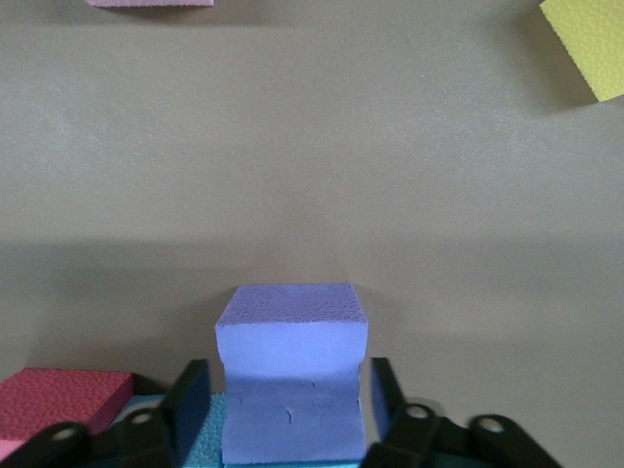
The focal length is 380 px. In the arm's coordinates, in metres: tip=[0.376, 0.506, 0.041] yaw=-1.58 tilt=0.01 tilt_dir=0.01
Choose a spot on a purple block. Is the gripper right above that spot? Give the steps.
Purple block: pixel (291, 361)
Spot straight below the gripper: (289, 373)
Error right in the picture ≈ 0.002 m
Error up in the picture ≈ 0.015 m
Picture right, in the arm's axes = (cos(yaw), sin(yaw)) = (cos(-1.58), sin(-1.58)) = (-0.009, -1.000)
Picture up, in the arm's axes = (-sin(yaw), cos(yaw)) = (1.000, -0.009)
Move = error right × picture right + error up × picture up = 0.002 × (-0.009, -1.000) + 0.015 × (1.000, -0.009) = (0.015, -0.002) m
Goal = tip + move = (0.376, 0.506) + (0.015, -0.002) = (0.391, 0.504) m
Distance to move = √(0.015² + (-0.002)²) = 0.015 m
Lined up (within 0.02 m)? 0.015 < 0.02, so yes
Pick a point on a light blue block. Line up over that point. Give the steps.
Light blue block: pixel (210, 439)
Spot straight below the gripper: (289, 373)
Error right in the picture ≈ -0.040 m
Error up in the picture ≈ -0.038 m
Picture right, in the arm's axes = (cos(yaw), sin(yaw)) = (cos(-1.58), sin(-1.58)) = (-0.009, -1.000)
Picture up, in the arm's axes = (-sin(yaw), cos(yaw)) = (1.000, -0.009)
Move = error right × picture right + error up × picture up = -0.040 × (-0.009, -1.000) + (-0.038) × (1.000, -0.009) = (-0.038, 0.040) m
Goal = tip + move = (0.376, 0.506) + (-0.038, 0.040) = (0.338, 0.546) m
Distance to move = √((-0.038)² + 0.040²) = 0.055 m
Lined up to begin with (within 0.02 m)? 0.055 ≥ 0.02, so no
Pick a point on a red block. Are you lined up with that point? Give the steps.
Red block: pixel (58, 400)
Spot straight below the gripper: (289, 373)
Error right in the picture ≈ -0.112 m
Error up in the picture ≈ -0.020 m
Picture right, in the arm's axes = (cos(yaw), sin(yaw)) = (cos(-1.58), sin(-1.58)) = (-0.009, -1.000)
Picture up, in the arm's axes = (-sin(yaw), cos(yaw)) = (1.000, -0.009)
Move = error right × picture right + error up × picture up = -0.112 × (-0.009, -1.000) + (-0.020) × (1.000, -0.009) = (-0.019, 0.112) m
Goal = tip + move = (0.376, 0.506) + (-0.019, 0.112) = (0.357, 0.618) m
Distance to move = √((-0.019)² + 0.112²) = 0.114 m
Lined up (within 0.02 m)? 0.114 ≥ 0.02, so no
